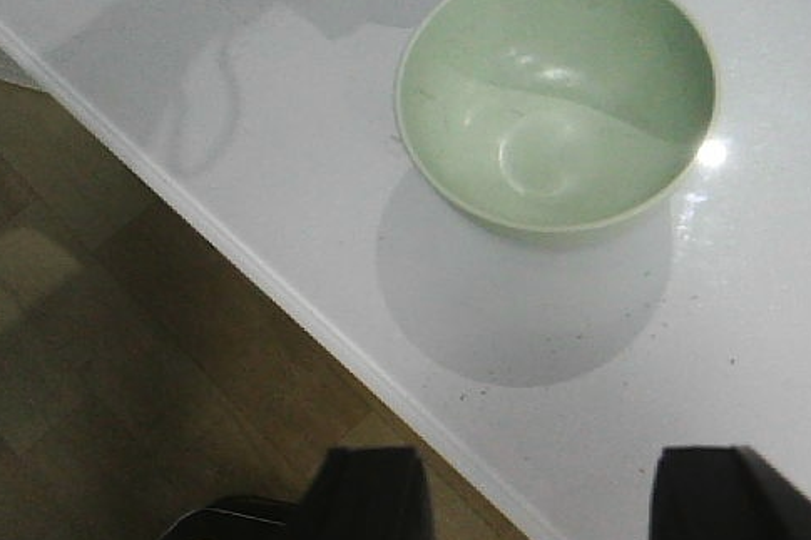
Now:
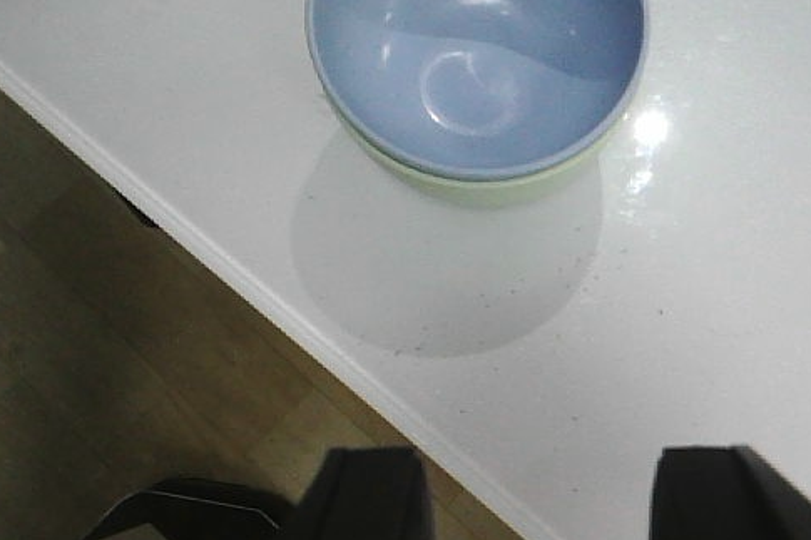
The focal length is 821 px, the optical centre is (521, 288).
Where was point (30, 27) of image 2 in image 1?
[120, 69]
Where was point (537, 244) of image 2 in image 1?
[605, 288]
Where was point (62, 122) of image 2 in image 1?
[148, 161]
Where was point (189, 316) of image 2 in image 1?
[253, 337]
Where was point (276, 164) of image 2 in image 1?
[349, 204]
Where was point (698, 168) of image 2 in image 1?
[770, 212]
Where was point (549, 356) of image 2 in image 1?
[616, 403]
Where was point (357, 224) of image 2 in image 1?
[426, 265]
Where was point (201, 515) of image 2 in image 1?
[260, 535]
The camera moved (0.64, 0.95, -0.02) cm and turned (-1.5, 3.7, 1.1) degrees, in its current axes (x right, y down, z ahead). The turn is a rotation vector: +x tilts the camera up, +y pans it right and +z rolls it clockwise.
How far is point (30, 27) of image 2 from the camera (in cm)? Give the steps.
In image 1: (120, 69)
Lens distortion: small
Corrected for the turn = (120, 69) rotated by (1.5, -3.7, -1.1) degrees = (44, 46)
Shift in y = 46 - 27 = 19 px
Pixels from centre = 46 - 288 = -242 px
Depth = (focal length * move down - pixels from centre * move ahead) / shift = (821 * 0.95 - (-242) * (-0.02)) / 19 = (779.95 - 4.84) / 19 = 775.11 / 19 = 40.8 cm
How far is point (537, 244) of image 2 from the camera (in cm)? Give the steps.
In image 1: (605, 288)
Lens distortion: small
Corrected for the turn = (605, 288) rotated by (1.5, -3.7, -1.1) degrees = (552, 265)
Shift in y = 265 - 244 = 21 px
Pixels from centre = 265 - 288 = -23 px
Depth = (focal length * move down - pixels from centre * move ahead) / shift = (821 * 0.95 - (-23) * (-0.02)) / 21 = (779.95 - 0.46) / 21 = 779.49 / 21 = 37.1 cm
